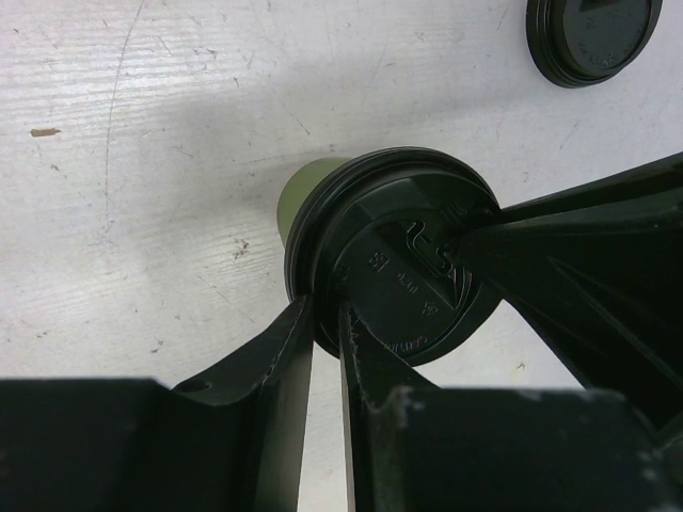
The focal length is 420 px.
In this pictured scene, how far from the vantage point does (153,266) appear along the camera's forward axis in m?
0.238

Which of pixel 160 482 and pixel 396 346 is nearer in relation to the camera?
pixel 160 482

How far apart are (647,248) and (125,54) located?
227 millimetres

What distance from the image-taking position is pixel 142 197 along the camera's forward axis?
0.738ft

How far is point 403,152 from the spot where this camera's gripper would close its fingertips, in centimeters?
6.4

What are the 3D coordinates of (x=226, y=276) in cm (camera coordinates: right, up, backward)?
(-6.8, -1.0, -25.4)

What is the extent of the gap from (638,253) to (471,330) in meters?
0.077

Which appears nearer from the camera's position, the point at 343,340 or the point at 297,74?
the point at 343,340

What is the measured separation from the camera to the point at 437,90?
0.850ft

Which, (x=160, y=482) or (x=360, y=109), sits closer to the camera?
(x=160, y=482)

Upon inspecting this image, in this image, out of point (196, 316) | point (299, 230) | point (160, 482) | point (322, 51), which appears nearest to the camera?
point (160, 482)

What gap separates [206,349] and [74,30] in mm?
183

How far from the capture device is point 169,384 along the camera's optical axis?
0.264 metres

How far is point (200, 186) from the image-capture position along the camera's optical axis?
233 mm

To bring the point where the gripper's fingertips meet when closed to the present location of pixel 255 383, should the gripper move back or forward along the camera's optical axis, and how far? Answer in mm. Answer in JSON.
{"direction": "back", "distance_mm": 74}

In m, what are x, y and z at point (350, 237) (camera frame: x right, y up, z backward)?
(0.004, 0.008, -0.143)

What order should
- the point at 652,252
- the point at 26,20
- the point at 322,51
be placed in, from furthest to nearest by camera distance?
the point at 322,51 → the point at 26,20 → the point at 652,252

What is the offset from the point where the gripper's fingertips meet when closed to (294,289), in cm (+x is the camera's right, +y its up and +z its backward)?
(-1.1, 0.7, -0.3)

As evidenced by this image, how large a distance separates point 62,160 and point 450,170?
18.8 centimetres

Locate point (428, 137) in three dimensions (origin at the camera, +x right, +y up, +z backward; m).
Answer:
(0.057, 0.079, -0.267)

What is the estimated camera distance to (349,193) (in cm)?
14.5

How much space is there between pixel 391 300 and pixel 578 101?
0.797 ft

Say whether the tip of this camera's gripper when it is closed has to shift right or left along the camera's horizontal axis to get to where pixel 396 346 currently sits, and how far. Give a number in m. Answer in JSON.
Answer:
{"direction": "right", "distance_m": 0.027}

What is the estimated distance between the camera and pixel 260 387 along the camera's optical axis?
0.239 ft

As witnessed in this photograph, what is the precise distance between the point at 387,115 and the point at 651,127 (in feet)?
0.746

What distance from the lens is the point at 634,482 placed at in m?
0.029

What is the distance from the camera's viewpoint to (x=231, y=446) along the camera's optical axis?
0.051 metres
